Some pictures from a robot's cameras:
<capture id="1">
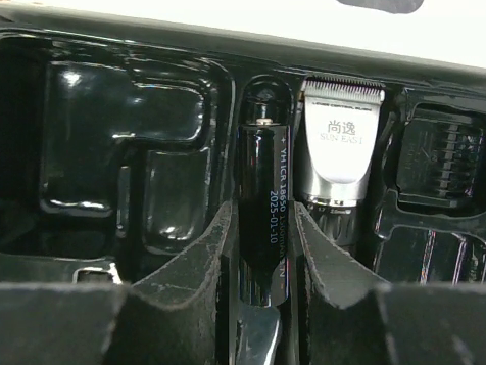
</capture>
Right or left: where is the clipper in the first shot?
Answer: Right.
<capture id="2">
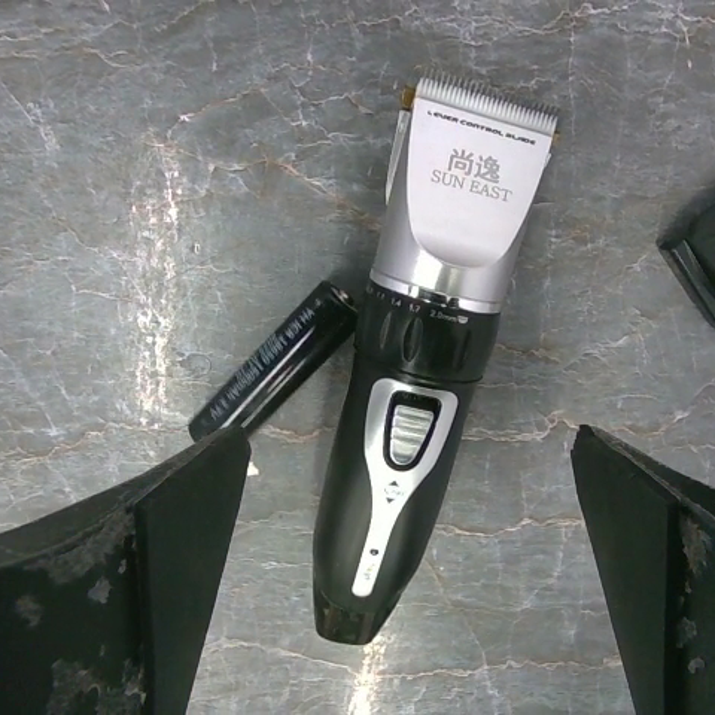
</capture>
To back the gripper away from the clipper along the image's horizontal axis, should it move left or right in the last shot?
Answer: Left.
